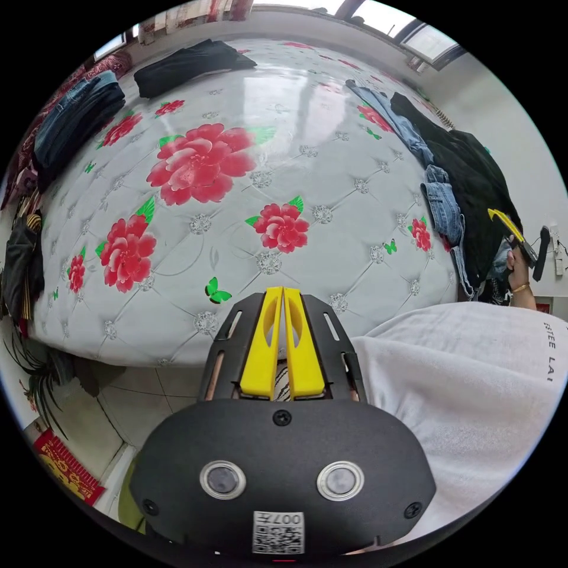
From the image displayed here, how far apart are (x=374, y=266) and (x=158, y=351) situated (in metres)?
0.375

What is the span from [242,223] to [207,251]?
0.202ft

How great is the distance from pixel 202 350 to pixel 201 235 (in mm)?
161

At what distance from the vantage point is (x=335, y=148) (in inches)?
9.95

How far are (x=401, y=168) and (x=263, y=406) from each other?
52.0 centimetres

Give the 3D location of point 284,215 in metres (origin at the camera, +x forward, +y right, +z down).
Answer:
(0.231, -0.003, -0.109)

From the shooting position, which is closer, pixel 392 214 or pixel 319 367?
pixel 319 367

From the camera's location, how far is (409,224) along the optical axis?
287 millimetres

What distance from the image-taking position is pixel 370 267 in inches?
10.15

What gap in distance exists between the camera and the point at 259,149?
8.80 inches

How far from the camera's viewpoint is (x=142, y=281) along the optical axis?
191mm

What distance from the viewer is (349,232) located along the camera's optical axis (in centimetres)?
25.2

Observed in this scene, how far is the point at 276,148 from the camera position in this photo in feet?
0.751

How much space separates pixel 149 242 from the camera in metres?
0.194

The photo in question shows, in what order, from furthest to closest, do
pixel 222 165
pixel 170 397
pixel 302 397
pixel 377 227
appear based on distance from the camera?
pixel 170 397
pixel 377 227
pixel 222 165
pixel 302 397

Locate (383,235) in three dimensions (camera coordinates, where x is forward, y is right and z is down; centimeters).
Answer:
(26.8, 17.9, -10.0)

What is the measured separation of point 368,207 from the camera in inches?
10.31

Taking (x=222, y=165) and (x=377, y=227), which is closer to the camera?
(x=222, y=165)

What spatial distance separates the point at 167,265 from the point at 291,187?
0.220 meters

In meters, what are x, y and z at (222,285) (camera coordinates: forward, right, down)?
(0.212, -0.084, -0.005)

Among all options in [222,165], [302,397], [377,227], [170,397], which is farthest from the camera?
[170,397]

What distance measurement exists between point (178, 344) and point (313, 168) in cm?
35.0

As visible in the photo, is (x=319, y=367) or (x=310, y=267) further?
(x=310, y=267)
